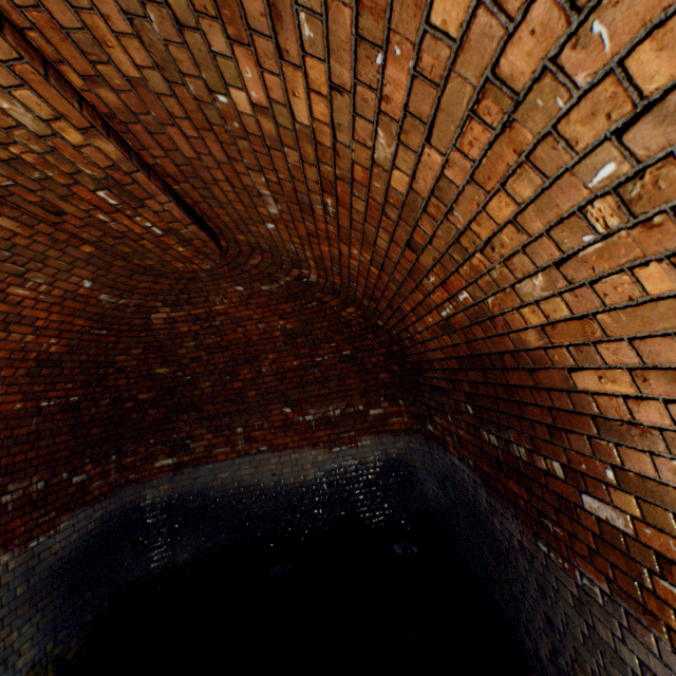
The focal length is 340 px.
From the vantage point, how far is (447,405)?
10.5 ft

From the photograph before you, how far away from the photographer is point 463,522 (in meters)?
3.68

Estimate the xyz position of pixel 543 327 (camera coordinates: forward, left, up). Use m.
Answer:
(1.27, -0.77, 0.04)

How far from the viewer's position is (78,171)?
1.82 m

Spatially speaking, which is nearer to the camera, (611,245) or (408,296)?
(611,245)

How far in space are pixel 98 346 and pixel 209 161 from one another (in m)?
3.27

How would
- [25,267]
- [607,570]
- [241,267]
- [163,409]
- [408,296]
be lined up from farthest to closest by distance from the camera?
[163,409] → [241,267] → [25,267] → [408,296] → [607,570]

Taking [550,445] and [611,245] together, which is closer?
[611,245]

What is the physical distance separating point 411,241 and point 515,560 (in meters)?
2.37

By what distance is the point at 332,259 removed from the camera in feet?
9.80

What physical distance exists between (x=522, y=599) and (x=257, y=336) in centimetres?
405

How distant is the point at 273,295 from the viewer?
447cm

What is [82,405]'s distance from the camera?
4.30 metres

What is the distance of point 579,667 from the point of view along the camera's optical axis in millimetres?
1834

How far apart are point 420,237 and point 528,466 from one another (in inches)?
55.2

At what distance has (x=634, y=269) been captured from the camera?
807mm

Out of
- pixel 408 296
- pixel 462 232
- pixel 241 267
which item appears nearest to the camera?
pixel 462 232

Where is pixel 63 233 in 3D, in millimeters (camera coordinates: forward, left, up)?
(2551, 2069, 785)

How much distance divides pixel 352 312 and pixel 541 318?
11.0ft

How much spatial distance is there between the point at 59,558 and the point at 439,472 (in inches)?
181

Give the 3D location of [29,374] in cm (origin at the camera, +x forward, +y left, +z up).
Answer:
(341, 312, -37)

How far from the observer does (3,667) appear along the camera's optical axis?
3139 millimetres

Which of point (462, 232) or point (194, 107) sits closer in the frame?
point (462, 232)
